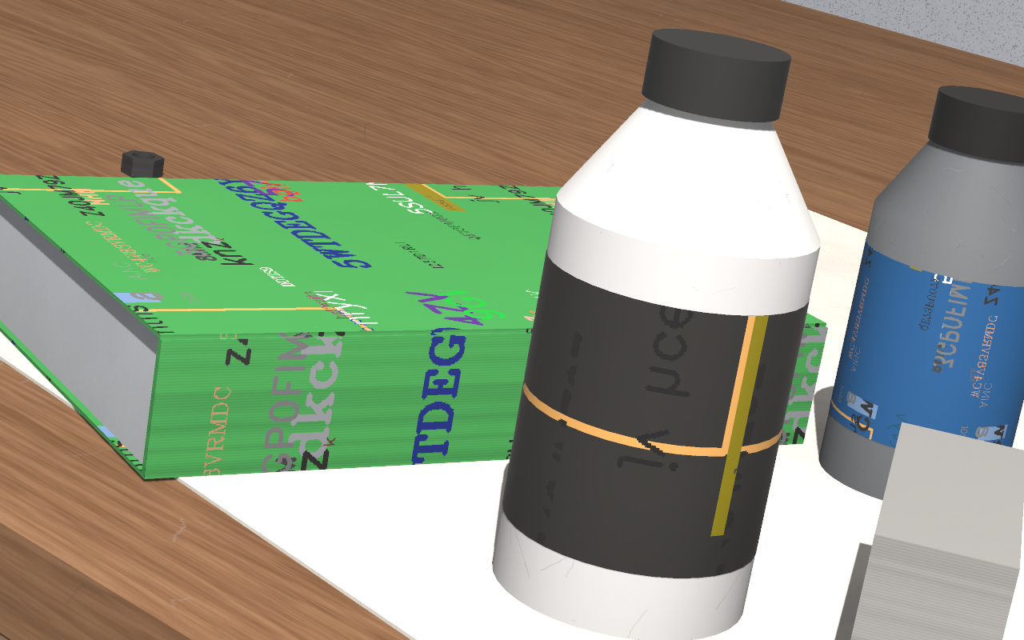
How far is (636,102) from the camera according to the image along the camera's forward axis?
109.1 cm

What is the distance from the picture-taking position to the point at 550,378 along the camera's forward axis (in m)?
0.48

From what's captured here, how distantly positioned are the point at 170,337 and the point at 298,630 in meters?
0.09

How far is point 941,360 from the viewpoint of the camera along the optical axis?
584 millimetres

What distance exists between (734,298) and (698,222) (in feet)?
0.06

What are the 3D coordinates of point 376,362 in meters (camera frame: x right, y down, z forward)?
(-0.033, 0.010, 0.550)

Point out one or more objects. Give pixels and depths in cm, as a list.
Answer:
- nut [142,164]: 79.4 cm
- book [288,318]: 54.6 cm

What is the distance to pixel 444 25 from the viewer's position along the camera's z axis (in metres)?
1.21

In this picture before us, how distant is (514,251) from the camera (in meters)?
0.64

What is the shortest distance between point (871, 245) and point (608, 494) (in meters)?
0.15

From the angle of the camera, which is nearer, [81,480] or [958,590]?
[958,590]

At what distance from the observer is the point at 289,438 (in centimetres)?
54.4

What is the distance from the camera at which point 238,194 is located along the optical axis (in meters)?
0.65

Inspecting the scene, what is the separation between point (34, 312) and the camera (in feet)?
1.95

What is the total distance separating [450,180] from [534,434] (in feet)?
1.28

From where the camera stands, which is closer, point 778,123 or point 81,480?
point 81,480

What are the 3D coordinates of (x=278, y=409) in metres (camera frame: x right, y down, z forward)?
(-0.056, 0.021, 0.540)

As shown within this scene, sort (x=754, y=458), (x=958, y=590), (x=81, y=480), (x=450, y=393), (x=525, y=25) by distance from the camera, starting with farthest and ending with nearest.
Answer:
(x=525, y=25)
(x=450, y=393)
(x=81, y=480)
(x=754, y=458)
(x=958, y=590)
